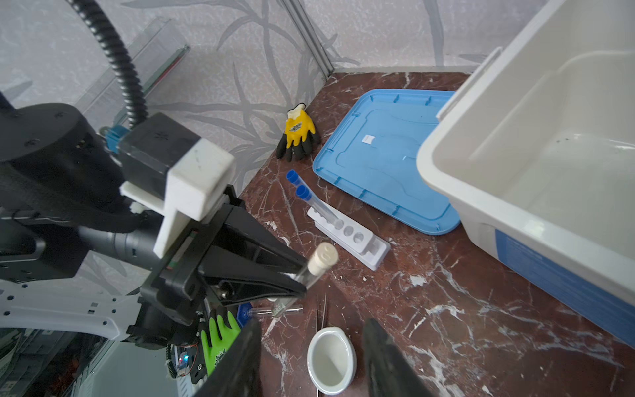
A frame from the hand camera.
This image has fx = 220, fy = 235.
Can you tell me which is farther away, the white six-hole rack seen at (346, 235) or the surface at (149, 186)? the white six-hole rack seen at (346, 235)
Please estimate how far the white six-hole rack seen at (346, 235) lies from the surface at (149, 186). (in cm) 29.4 cm
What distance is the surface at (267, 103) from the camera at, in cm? 74.0 cm
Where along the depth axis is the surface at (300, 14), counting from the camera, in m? 0.666 m
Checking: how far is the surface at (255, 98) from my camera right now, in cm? 71.4 cm
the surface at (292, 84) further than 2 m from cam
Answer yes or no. no
